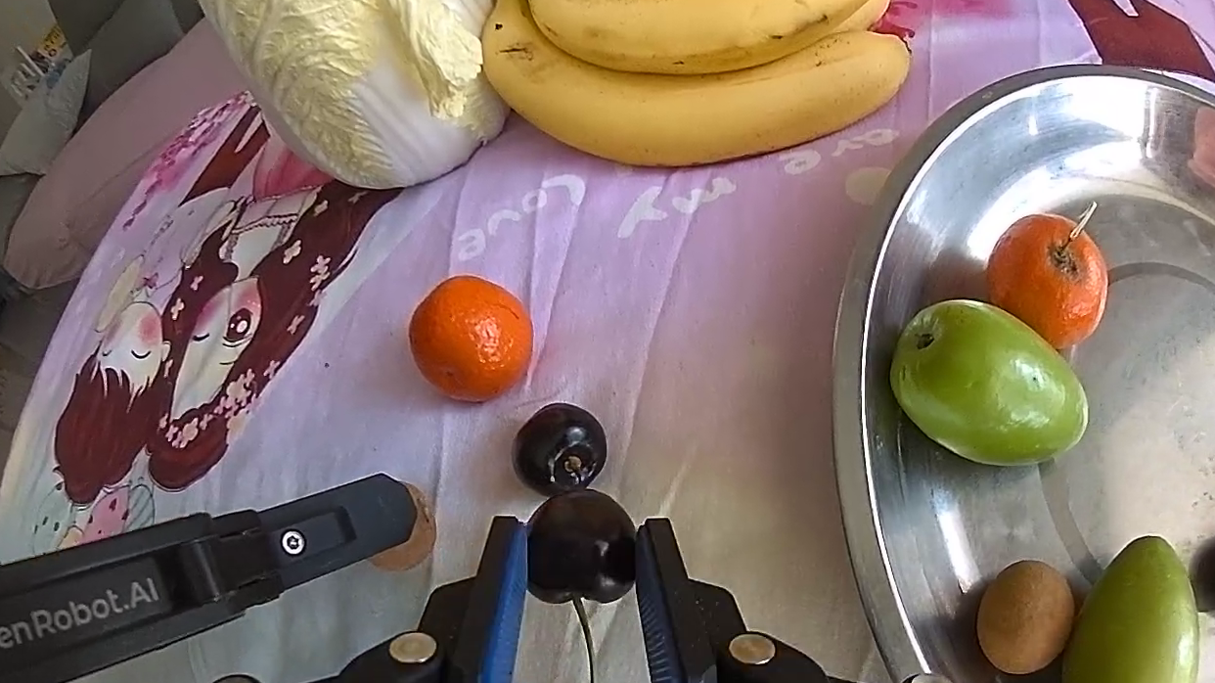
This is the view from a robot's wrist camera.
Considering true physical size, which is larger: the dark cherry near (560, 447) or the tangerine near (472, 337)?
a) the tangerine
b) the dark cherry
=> a
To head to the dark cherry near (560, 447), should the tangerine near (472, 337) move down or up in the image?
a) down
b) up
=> a
